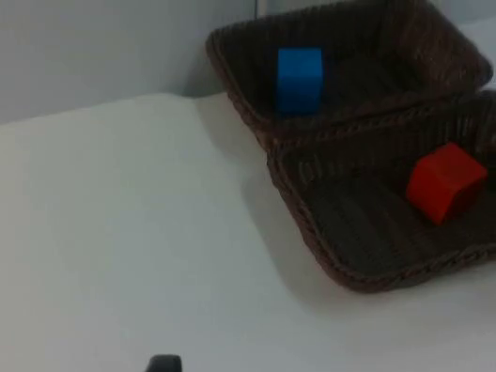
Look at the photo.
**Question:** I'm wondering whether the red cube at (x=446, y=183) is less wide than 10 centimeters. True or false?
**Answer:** true

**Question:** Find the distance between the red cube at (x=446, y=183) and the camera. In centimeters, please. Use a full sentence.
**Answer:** The camera is separated from the red cube at (x=446, y=183) by 54.5 centimeters.

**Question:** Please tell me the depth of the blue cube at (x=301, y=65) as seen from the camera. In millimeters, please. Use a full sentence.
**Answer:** The distance from the camera to the blue cube at (x=301, y=65) is 648 millimeters.

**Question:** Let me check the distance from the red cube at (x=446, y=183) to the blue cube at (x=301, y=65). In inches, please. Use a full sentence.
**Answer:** The segment joining the red cube at (x=446, y=183) and the blue cube at (x=301, y=65) has a length of 8.3 inches.

